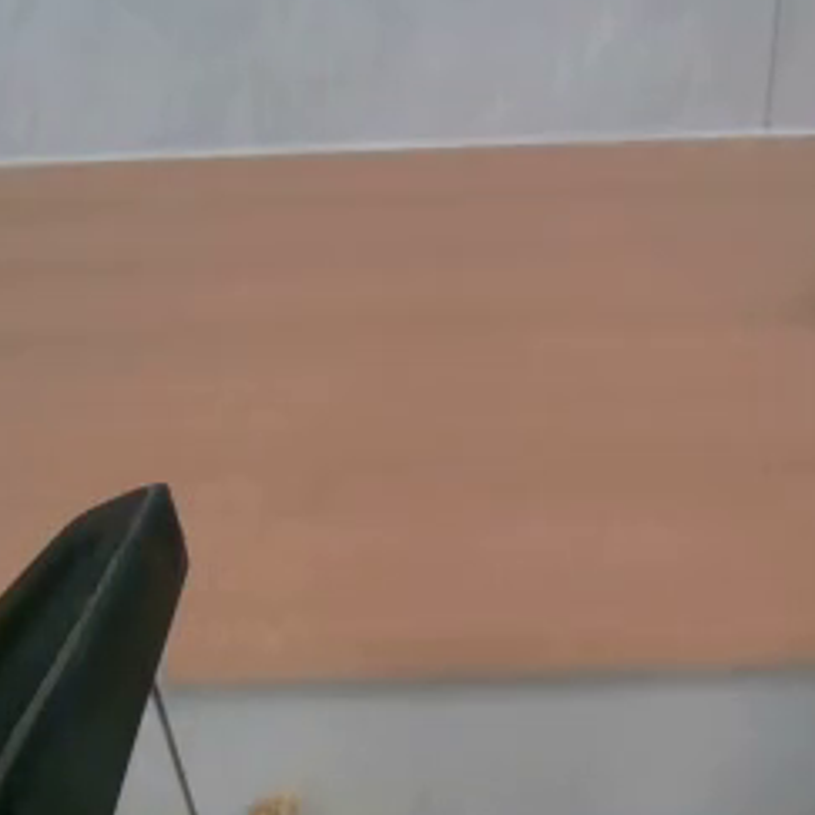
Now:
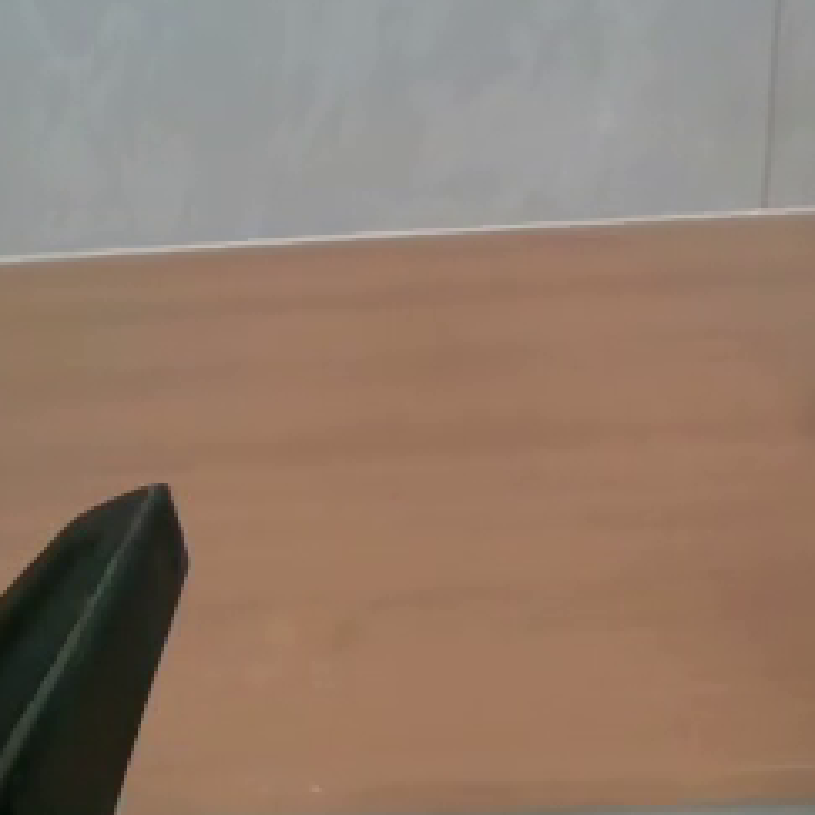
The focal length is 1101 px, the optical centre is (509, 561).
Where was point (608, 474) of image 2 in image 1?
[601, 357]
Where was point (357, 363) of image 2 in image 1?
[337, 257]
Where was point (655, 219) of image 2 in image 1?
[652, 139]
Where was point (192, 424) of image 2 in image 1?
[159, 309]
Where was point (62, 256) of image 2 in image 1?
[32, 163]
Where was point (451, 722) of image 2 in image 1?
[425, 580]
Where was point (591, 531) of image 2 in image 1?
[582, 407]
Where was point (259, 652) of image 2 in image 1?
[219, 513]
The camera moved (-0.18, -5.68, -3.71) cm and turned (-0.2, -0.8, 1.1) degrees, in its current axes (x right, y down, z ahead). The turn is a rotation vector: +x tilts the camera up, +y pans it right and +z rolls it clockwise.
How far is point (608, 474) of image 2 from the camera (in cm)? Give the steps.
Match in image 1: (601, 357)
Lens distortion: small
Corrected for the turn = (601, 357) rotated by (0.2, 0.8, -1.1) degrees = (613, 351)
Disparity in y = 351 - 474 = -123 px
Pixels from centre = 351 - 561 = -210 px
Depth = (focal length · move down - pixels from centre · move ahead) / disparity = (1101 · (-5.68) - (-210) · (-3.71)) / (-123) = (-6253.68 - 779.1) / (-123) = -7032.78 / (-123) = 57.2 cm
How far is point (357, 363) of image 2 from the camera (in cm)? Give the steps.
Match in image 1: (337, 257)
Lens distortion: small
Corrected for the turn = (337, 257) rotated by (0.2, 0.8, -1.1) degrees = (347, 257)
Disparity in y = 257 - 363 = -106 px
Pixels from centre = 257 - 561 = -304 px
Depth = (focal length · move down - pixels from centre · move ahead) / disparity = (1101 · (-5.68) - (-304) · (-3.71)) / (-106) = (-6253.68 - 1127.84) / (-106) = -7381.52 / (-106) = 69.6 cm
